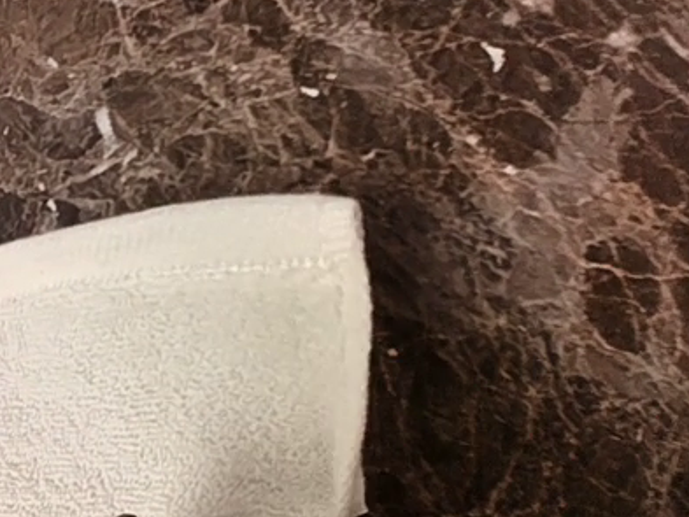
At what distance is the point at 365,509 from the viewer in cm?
10.2

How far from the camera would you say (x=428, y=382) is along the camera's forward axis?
0.341 ft

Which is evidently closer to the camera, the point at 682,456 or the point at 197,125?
the point at 682,456

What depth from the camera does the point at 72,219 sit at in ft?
0.39

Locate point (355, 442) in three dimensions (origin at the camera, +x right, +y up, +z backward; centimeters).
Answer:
(0.2, -3.2, -10.1)

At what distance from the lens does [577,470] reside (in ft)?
0.32

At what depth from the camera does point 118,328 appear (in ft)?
0.36

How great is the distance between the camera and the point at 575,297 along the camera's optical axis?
0.10m

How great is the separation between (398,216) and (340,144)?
0.056ft

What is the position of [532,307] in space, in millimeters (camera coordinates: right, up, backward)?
(33, -9, -101)

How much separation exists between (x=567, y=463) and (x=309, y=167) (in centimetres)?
7.1

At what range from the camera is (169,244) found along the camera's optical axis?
0.11 meters

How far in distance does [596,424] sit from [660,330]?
0.02m

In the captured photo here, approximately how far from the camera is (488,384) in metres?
0.10

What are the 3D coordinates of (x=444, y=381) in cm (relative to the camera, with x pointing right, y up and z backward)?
(1.8, -2.1, -10.3)

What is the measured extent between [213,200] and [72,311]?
3.7cm

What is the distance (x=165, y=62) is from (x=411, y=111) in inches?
2.07

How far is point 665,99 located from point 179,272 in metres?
0.10

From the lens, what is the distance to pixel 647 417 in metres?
0.10
